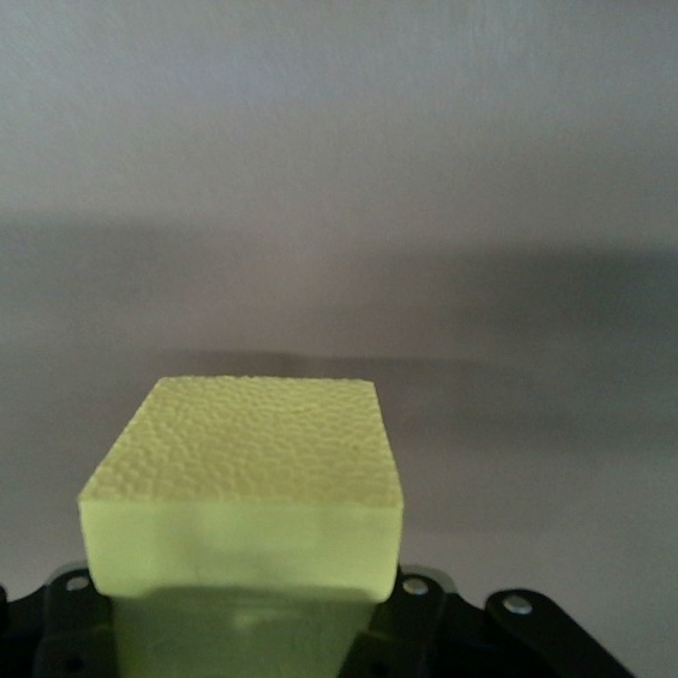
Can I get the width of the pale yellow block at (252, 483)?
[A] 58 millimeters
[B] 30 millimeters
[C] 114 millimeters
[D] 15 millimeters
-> [A]
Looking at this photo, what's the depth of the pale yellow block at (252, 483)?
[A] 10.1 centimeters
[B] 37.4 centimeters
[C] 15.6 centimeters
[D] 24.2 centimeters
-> [A]
